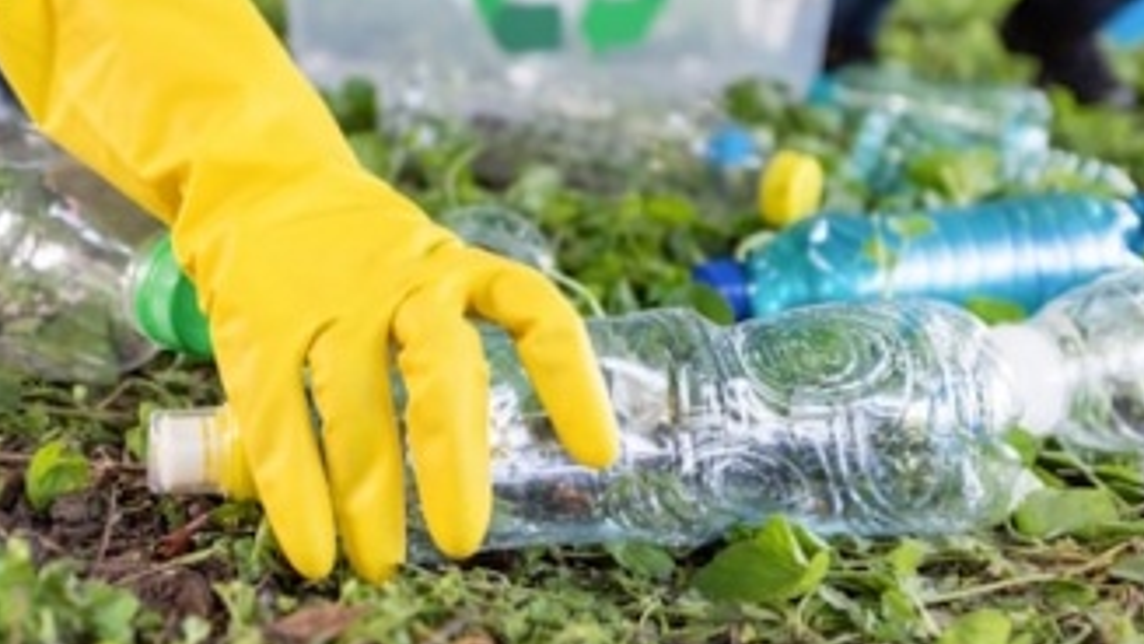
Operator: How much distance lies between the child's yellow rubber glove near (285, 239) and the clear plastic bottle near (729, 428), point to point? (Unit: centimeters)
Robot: roughly 18.4 centimeters
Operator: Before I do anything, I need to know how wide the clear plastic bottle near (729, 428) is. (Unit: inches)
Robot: roughly 2.8 inches
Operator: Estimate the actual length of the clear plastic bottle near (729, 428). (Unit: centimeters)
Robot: roughly 31.7 centimeters
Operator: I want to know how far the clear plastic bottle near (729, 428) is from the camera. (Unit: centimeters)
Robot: roughly 96.0 centimeters
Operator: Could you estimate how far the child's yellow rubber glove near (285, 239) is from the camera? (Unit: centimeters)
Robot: roughly 90.3 centimeters
